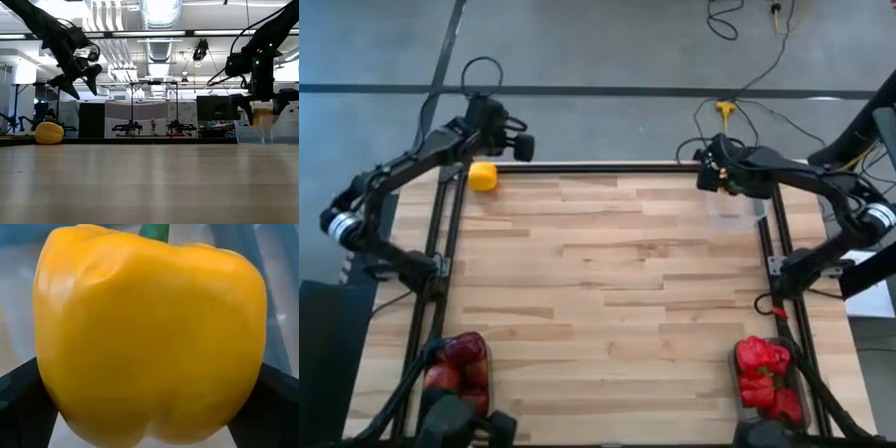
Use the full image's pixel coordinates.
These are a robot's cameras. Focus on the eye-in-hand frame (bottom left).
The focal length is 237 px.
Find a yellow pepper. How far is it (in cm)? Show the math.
Position in the image: (151, 331)
Edge pixels: (36, 334), (265, 340)
Size in the image = √((265 - 36)² + (340 - 334)²) = 229 px
True size ≈ 6.5 cm
Distance = focal length · true size / size in the image = 237 · 6.5 / 229 = 6.7 cm
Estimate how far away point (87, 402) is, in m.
0.07
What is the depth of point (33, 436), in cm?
7.1
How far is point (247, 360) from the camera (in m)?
0.07
